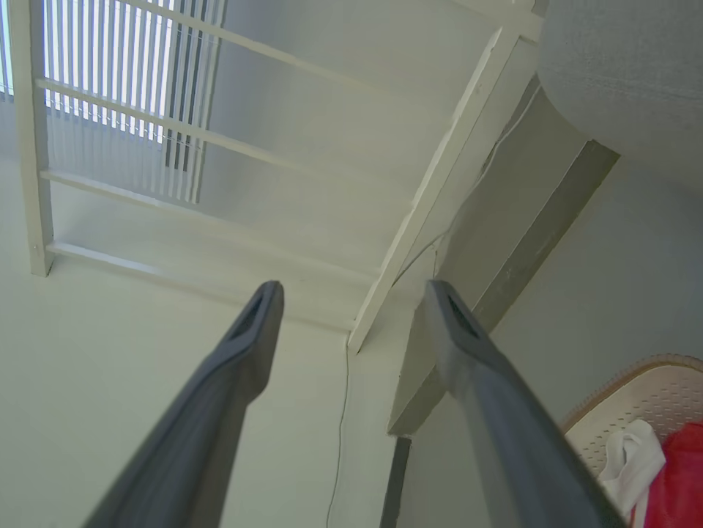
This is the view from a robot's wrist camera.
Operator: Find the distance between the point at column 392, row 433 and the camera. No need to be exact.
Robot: The depth is 40 inches.
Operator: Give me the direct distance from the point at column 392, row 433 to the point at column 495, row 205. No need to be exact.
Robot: Best guess: 27 inches.
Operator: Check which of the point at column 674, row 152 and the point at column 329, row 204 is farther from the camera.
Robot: Looks like the point at column 329, row 204.
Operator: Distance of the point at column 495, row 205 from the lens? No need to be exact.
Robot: About 32 inches.
